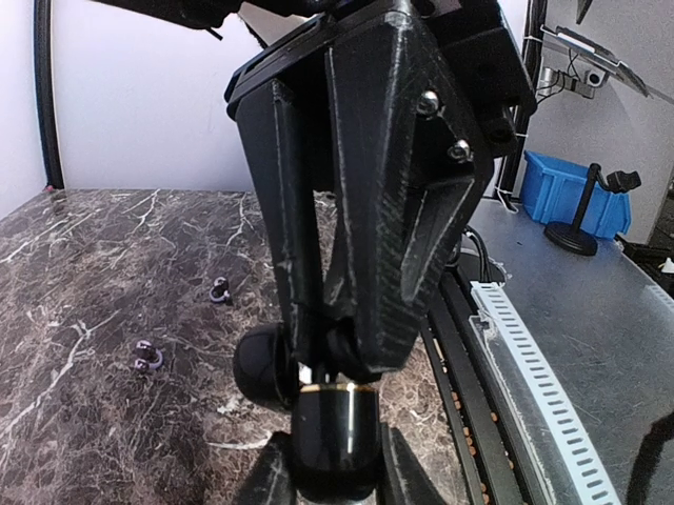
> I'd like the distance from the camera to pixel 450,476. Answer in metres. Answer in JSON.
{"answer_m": 0.211}
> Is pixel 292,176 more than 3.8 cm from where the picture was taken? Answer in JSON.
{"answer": true}
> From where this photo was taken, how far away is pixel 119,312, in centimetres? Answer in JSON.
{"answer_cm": 32.7}
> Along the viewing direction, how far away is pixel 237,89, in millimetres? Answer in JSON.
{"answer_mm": 112}
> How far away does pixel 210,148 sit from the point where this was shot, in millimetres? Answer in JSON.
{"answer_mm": 671}
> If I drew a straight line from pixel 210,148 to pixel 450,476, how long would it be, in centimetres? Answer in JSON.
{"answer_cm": 66.9}
